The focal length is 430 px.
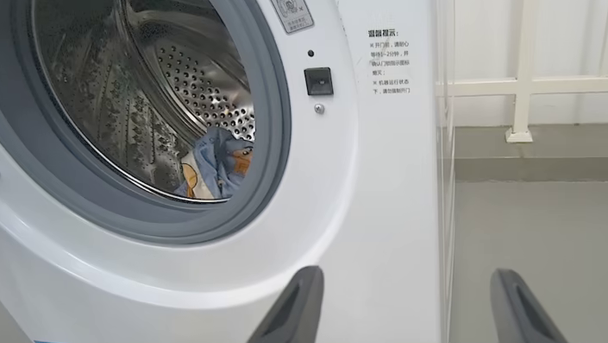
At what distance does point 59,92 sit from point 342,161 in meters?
0.364

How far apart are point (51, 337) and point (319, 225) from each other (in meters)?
0.451

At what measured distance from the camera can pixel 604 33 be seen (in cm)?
97.2

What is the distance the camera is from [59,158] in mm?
524

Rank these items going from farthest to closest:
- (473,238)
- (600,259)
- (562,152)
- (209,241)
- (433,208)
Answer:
(562,152) > (473,238) > (600,259) > (209,241) > (433,208)

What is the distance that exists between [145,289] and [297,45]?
0.353 metres

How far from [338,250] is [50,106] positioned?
1.212 feet

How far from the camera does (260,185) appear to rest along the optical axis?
42.5 centimetres

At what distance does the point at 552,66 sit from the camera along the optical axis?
1061 millimetres

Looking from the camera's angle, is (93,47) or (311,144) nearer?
(311,144)

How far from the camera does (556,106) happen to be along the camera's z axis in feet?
3.716

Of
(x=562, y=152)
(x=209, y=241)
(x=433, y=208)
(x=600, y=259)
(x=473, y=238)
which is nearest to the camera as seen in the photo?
(x=433, y=208)

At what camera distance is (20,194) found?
535mm

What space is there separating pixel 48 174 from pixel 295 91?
0.999 ft

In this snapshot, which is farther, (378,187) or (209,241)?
(209,241)

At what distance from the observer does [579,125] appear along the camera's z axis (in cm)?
112.4

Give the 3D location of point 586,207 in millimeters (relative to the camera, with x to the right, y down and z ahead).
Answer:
(639, 78, 865)

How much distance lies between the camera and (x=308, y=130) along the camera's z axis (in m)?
0.383

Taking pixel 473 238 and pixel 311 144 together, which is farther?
pixel 473 238

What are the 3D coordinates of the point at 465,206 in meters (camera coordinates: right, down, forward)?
(0.379, 0.080, 0.961)

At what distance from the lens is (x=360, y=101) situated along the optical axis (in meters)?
0.336

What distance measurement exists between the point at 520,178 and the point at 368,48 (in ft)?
2.825

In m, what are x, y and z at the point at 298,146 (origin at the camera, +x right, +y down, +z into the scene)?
(-0.004, -0.022, 0.394)
